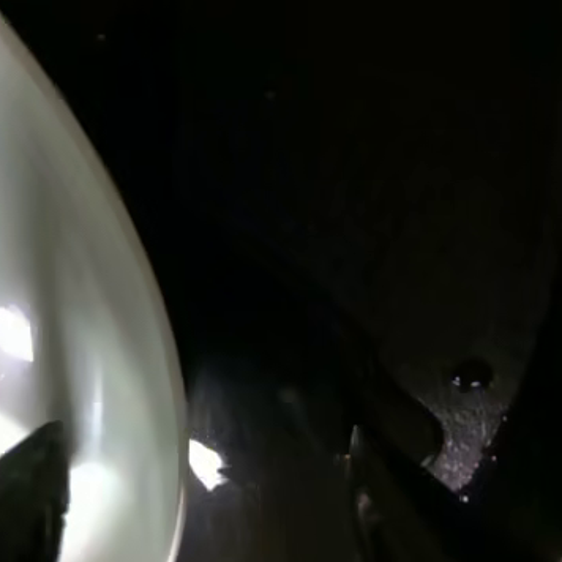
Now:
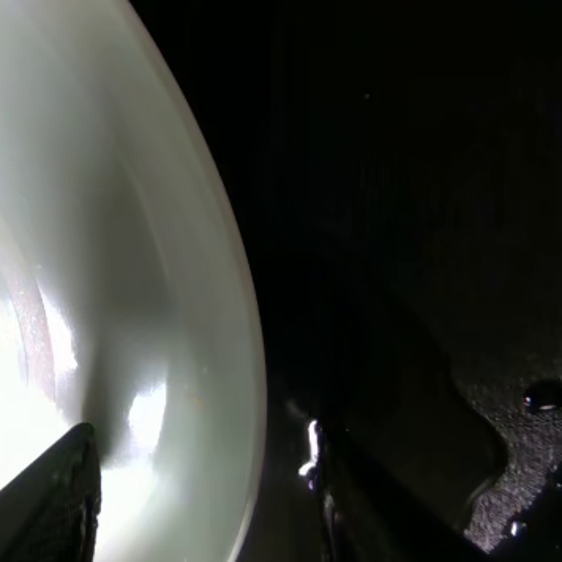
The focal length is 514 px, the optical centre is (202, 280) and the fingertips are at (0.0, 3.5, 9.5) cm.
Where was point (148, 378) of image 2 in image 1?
[95, 380]
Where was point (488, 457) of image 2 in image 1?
[427, 436]
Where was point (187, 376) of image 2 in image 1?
[122, 382]
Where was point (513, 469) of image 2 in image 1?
[450, 447]
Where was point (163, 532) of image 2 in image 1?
[114, 531]
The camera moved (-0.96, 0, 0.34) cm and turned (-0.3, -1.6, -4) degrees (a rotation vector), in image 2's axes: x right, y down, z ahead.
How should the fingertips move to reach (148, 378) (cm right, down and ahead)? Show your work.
In image 1: (95, 380)
Lens distortion: small
With the camera's turn undone = (95, 380) rotated by (0.3, 1.6, 4) degrees = (103, 370)
Disparity in x = 103 - 148 = -45 px
Pixels from centre = 103 - 202 = -99 px
Depth = (focal length * move right - pixels from centre * move ahead) / disparity = (514 * (-0.96) - (-99) * 0.34) / (-45) = (-493.44 - (-33.66)) / (-45) = -459.78 / (-45) = 10.2 cm
Right of the camera = (x - centre x) * depth / focal length = (148 - 202) * 10.2 / 514 = -1.1 cm
Down from the camera = (y - centre y) * depth / focal length = (378 - 280) * 10.2 / 514 = 1.9 cm
Offset = (right, down, depth) - fingertips = (-1.1, 1.9, 10.2) - (0.0, 3.5, 9.5) = (-1.1, -1.6, 0.7) cm
Would closing now pinch that exact spot? maybe
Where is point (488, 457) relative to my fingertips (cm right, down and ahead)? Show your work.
In image 1: (427, 436)
Lens distortion: small
With the camera's turn undone = (427, 436) rotated by (0.3, 1.6, 4) degrees = (432, 451)
Disparity in x = 432 - 488 = -56 px
Pixels from centre = 432 - 202 = 230 px
Depth = (focal length * move right - pixels from centre * move ahead) / disparity = (514 * (-0.96) - 230 * 0.34) / (-56) = (-493.44 - 78.2) / (-56) = -571.64 / (-56) = 10.2 cm
Right of the camera = (x - centre x) * depth / focal length = (488 - 202) * 10.2 / 514 = 5.7 cm
Down from the camera = (y - centre y) * depth / focal length = (457 - 280) * 10.2 / 514 = 3.5 cm
Offset = (right, down, depth) - fingertips = (5.7, 3.5, 10.2) - (0.0, 3.5, 9.5) = (5.7, 0.0, 0.7) cm
Would closing now pinch that exact spot? no
